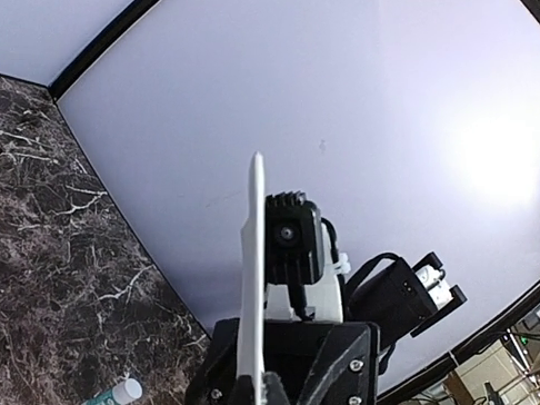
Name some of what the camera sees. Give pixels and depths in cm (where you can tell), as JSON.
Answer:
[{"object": "glue stick", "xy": [111, 399], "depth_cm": 34.1}, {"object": "letter", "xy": [257, 285]}]

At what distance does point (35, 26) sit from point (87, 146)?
1.012 feet

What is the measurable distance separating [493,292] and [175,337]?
0.622 meters

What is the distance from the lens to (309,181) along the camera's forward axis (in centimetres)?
72.8

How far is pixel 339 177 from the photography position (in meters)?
0.718

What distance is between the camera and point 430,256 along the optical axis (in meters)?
0.506

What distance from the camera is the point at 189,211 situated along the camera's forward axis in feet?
2.542

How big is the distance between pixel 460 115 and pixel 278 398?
72.5cm

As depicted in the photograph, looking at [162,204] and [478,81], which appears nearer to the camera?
[478,81]

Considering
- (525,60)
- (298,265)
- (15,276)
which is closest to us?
(298,265)

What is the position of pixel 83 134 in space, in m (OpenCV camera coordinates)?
(-0.436, -0.158, 0.813)

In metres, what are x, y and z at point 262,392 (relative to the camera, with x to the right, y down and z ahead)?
(-0.001, 0.044, 0.081)

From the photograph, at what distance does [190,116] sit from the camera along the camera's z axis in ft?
2.502

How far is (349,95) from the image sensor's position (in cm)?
70.4

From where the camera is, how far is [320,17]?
2.305 ft

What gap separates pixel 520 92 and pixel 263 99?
531mm

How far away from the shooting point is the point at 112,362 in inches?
17.98

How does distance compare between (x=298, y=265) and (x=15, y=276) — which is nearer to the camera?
(x=298, y=265)
